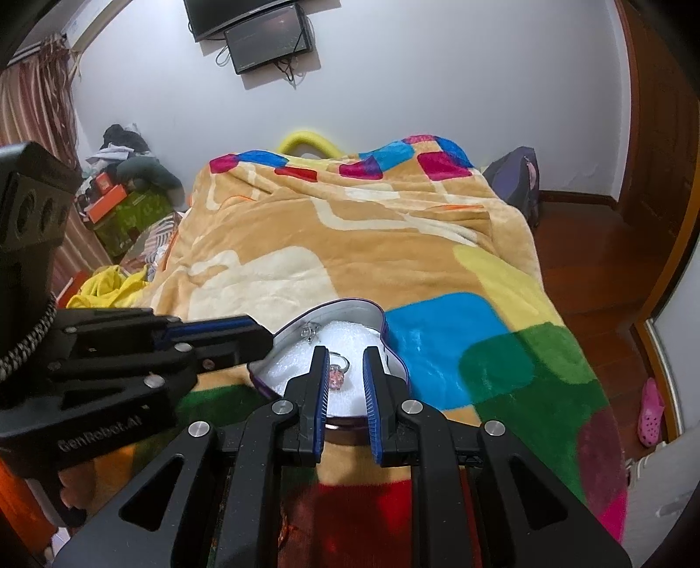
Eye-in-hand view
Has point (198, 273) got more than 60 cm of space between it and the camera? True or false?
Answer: False
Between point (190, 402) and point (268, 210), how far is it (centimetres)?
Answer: It's about 27.1 cm.
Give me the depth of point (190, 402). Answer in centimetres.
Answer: Estimated at 18.5 cm.
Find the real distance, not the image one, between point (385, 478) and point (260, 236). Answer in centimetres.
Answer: Roughly 30.1 cm in a straight line.
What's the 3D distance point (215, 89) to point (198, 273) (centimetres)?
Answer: About 137.9 cm apart.
